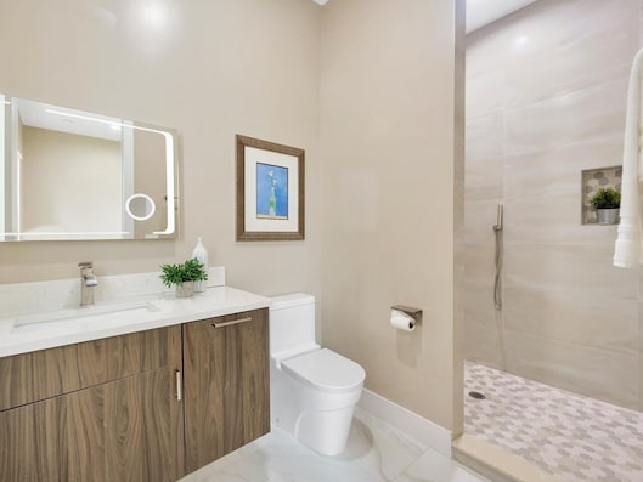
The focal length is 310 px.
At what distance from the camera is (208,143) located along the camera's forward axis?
1870 mm

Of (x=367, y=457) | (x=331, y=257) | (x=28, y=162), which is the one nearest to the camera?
(x=28, y=162)

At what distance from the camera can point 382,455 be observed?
5.66 ft

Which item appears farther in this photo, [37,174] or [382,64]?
[382,64]

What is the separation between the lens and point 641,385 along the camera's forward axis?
2097 mm

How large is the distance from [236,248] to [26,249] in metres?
1.03

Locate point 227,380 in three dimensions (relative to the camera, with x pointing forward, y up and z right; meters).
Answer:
(1.37, -0.62, -0.42)

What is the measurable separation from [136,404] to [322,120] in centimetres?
217

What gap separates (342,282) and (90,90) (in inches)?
74.4

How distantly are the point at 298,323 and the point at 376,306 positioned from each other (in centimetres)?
54

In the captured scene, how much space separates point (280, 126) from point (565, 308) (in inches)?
95.6

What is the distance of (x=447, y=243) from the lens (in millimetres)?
1754

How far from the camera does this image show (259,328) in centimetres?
148

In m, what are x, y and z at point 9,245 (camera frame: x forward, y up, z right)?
(1.27, -0.02, -1.36)

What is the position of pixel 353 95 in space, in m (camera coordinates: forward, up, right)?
(2.25, 1.04, 0.22)

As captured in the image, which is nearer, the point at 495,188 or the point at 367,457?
the point at 367,457

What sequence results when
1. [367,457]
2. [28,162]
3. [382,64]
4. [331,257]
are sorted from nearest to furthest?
[28,162]
[367,457]
[382,64]
[331,257]

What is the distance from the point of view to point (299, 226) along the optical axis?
92.6 inches

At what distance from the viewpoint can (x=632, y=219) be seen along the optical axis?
1.16 meters

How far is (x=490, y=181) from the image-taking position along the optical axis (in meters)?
2.74

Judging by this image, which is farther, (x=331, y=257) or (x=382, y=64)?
(x=331, y=257)

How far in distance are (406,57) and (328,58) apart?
75cm

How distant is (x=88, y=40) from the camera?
1.44m
